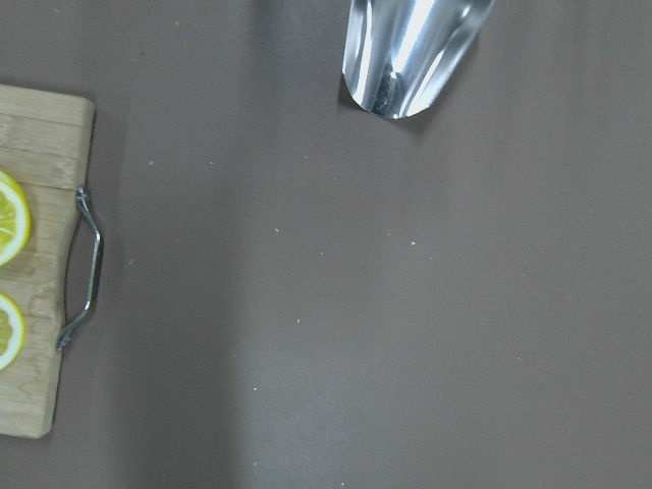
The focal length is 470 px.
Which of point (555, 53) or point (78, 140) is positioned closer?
point (78, 140)

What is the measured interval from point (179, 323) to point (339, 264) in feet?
0.416

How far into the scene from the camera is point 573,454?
0.370m

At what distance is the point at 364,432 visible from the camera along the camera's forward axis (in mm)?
359

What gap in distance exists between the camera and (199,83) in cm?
34.8

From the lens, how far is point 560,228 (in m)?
0.366

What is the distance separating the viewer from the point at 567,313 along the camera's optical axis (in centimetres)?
36.8

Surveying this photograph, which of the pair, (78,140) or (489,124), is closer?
(78,140)

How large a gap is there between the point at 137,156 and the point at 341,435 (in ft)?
0.849

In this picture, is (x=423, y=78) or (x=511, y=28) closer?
(x=423, y=78)

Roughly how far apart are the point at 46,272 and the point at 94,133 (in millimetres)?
105

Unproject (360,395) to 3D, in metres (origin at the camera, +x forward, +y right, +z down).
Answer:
(0.359, 0.025, 0.116)

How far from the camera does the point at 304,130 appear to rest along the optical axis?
0.353m

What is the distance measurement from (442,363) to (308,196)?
0.539 ft

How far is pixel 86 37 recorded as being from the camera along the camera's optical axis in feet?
1.122

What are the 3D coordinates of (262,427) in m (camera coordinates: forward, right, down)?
(0.354, -0.049, 0.139)

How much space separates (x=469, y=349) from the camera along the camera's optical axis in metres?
0.363

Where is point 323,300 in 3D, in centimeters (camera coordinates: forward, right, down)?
(35.6, -0.3, 4.3)

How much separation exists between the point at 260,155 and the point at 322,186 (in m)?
0.052

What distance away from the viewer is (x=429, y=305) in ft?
1.184
